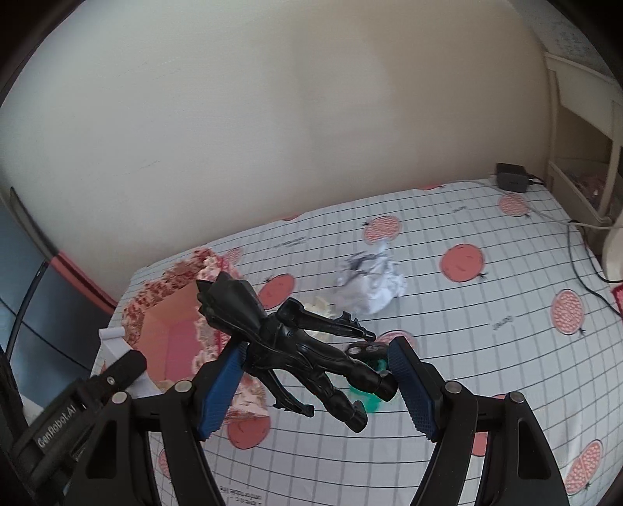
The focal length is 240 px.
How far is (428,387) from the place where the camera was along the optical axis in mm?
71

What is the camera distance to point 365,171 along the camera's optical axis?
462 mm

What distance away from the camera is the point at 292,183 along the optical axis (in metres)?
0.507

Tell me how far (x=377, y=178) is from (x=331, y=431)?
463 millimetres

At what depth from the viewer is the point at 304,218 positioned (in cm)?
48.7

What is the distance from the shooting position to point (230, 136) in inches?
16.76

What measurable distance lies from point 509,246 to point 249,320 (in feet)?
1.265

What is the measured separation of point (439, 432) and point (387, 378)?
43 mm

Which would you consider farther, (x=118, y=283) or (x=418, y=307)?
(x=118, y=283)

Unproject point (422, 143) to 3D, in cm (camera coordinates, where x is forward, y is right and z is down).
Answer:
(38.0, 20.8, -25.3)

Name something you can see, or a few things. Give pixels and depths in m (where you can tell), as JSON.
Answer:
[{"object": "black charger", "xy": [511, 177]}, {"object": "pink box", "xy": [171, 311], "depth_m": 0.405}, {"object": "crumpled white paper ball", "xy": [370, 283], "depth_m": 0.272}, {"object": "cream scrap", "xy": [321, 306], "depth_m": 0.319}]

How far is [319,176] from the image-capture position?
488 millimetres

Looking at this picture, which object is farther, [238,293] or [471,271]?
[471,271]

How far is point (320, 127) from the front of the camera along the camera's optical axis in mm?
403

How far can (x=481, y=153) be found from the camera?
1.206 feet

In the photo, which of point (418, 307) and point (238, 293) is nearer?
point (238, 293)

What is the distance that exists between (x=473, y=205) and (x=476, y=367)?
29.3 centimetres

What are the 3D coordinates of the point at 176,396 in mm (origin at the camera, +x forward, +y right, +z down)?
(65, -48, 42)
